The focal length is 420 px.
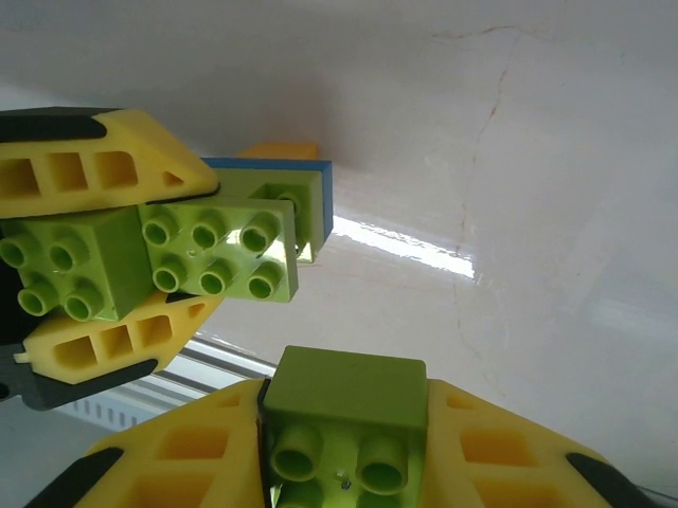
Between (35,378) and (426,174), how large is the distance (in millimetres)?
181

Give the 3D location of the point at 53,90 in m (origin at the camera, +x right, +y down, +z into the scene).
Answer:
(-0.160, -0.093, 0.233)

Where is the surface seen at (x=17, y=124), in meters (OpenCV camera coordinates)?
(-0.081, -0.033, 0.104)

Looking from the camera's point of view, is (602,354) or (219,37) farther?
(602,354)

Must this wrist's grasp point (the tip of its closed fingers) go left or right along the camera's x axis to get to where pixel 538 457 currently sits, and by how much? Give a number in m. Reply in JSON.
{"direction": "right", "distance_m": 0.029}

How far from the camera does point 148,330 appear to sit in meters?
0.145

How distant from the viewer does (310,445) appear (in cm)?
7.6

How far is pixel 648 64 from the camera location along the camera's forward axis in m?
0.175

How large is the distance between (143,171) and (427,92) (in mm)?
135

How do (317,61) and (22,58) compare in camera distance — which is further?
(22,58)

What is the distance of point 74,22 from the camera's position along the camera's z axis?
8.41 inches

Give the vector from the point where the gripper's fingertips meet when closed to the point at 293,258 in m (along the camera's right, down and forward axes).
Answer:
(-0.015, -0.032, 0.038)

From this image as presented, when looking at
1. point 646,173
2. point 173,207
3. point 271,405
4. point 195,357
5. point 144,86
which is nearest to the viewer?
point 271,405

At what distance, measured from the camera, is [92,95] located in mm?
229

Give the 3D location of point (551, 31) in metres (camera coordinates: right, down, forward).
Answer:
(0.092, -0.096, 0.176)

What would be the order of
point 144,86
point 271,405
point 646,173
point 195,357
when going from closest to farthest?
point 271,405 → point 646,173 → point 144,86 → point 195,357

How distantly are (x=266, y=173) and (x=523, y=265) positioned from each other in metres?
0.148

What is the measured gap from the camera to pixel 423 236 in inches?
8.96

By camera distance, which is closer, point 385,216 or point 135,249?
point 135,249

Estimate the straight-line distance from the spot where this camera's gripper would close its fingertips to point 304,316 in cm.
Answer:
17.4

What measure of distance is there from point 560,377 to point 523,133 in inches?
5.89

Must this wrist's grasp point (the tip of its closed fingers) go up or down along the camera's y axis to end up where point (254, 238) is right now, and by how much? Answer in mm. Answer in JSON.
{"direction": "up", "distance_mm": 38}

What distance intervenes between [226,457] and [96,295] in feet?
0.269

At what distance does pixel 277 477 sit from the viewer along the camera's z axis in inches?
3.16

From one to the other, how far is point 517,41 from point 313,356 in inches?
6.64

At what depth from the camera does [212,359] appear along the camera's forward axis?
299 mm

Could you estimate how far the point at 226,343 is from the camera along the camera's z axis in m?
0.290
